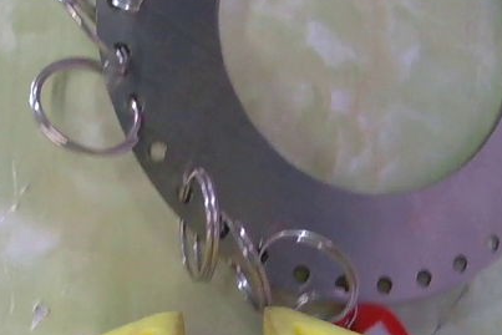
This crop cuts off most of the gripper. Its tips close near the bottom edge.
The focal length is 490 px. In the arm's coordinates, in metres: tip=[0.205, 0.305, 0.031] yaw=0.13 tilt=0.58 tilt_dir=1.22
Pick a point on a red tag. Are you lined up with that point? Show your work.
Red tag: at (380, 323)
Going straight down, the gripper lands at: (201, 309)
Gap right in the picture ~ 0.044 m
Gap up in the picture ~ -0.006 m
Picture right, in the arm's axes = (cos(yaw), sin(yaw)) = (cos(0.13), sin(0.13)) = (0.992, 0.130)
Picture up, in the arm's axes = (-sin(yaw), cos(yaw)) = (-0.130, 0.992)
Move = gap right * picture right + gap up * picture up = 0.044 * (0.992, 0.130) + (-0.006) * (-0.130, 0.992) = (0.044, 0.000) m
Target = tip + move = (0.205, 0.305) + (0.044, 0.000) = (0.249, 0.305) m
Distance to move = sqrt(0.044**2 + 0.000**2) = 0.044 m
Lined up (within 0.02 m)? 0.044 >= 0.02, so no
